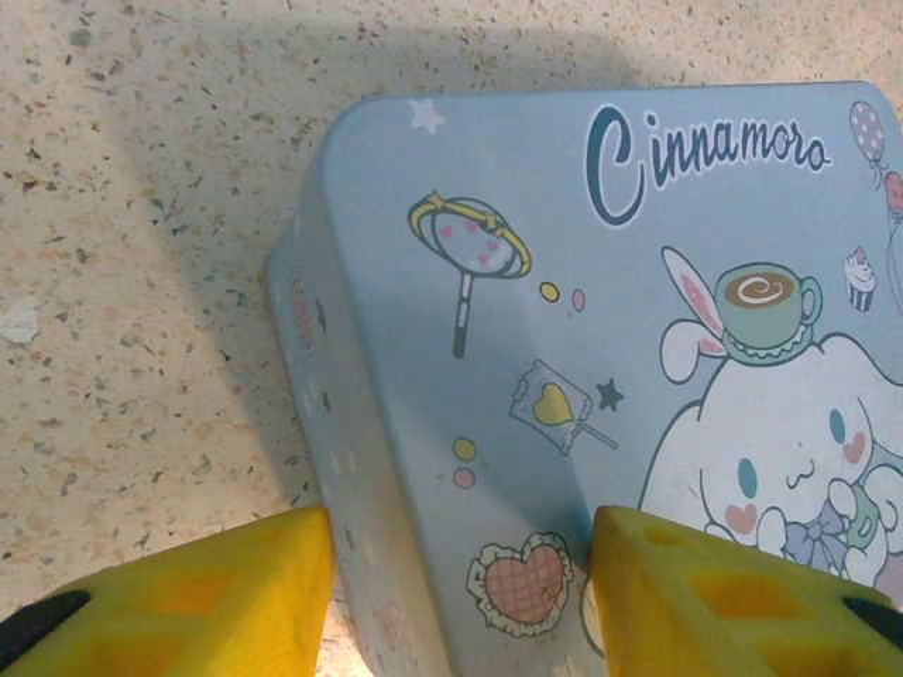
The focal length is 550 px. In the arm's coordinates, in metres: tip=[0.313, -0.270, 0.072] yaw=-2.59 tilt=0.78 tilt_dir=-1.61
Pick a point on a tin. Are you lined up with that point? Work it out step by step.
Tin: at (423, 282)
Where the gripper would land if lowered straight down: (458, 539)
Offset right in the picture ~ -0.013 m
Offset up in the picture ~ 0.041 m
Picture right, in the arm's axes = (cos(yaw), sin(yaw)) = (cos(-2.59), sin(-2.59)) = (-0.852, -0.524)
Picture up, in the arm's axes = (-sin(yaw), cos(yaw)) = (0.524, -0.852)
Move = offset right * picture right + offset up * picture up = -0.013 * (-0.852, -0.524) + 0.041 * (0.524, -0.852) = (0.033, -0.028) m
Target = tip + move = (0.313, -0.270) + (0.033, -0.028) = (0.346, -0.298) m
Length of the move = sqrt(0.033**2 + (-0.028)**2) = 0.043 m
Lined up (within 0.02 m)? 0.043 >= 0.02, so no
